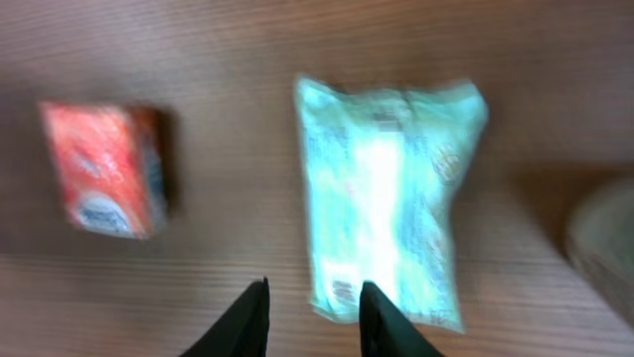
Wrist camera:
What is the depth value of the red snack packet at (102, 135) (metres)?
Roughly 0.170 m from the viewpoint.
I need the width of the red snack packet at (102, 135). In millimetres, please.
Something like 56 mm.
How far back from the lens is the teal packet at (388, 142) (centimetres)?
Approximately 13.4 cm.
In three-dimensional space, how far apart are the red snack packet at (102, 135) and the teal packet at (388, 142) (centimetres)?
Straight line: 14.8 cm.
